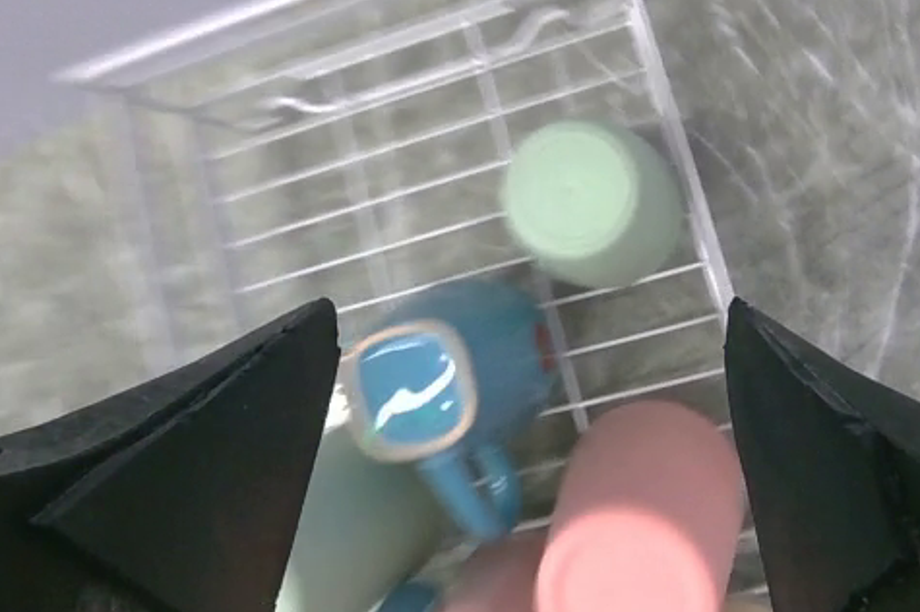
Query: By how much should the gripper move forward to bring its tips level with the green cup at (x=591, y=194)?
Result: around 107 mm
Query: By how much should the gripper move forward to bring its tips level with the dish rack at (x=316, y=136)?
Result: around 261 mm
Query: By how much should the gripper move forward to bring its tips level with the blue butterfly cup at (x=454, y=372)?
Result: around 62 mm
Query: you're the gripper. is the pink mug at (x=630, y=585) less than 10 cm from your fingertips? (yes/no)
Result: no
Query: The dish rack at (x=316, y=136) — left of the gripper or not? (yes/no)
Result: yes
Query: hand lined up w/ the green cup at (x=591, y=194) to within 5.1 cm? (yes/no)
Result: no
